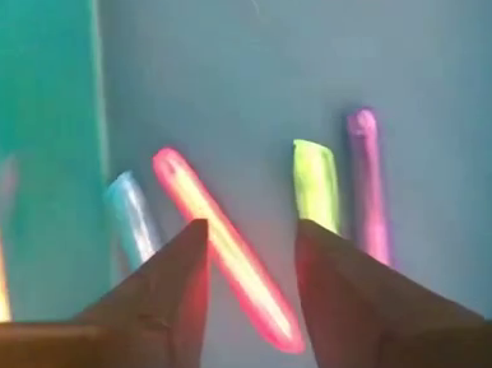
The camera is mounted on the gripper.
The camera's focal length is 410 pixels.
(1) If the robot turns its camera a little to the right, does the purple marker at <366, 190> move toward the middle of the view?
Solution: yes
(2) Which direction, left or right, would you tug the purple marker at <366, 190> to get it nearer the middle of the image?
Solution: left
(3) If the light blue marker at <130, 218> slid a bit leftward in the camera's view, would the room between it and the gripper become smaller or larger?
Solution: larger
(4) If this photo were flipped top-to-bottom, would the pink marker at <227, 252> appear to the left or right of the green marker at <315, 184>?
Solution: left
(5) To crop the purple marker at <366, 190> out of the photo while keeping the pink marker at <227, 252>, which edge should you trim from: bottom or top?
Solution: top
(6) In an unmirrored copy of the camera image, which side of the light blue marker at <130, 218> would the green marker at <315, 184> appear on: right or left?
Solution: right
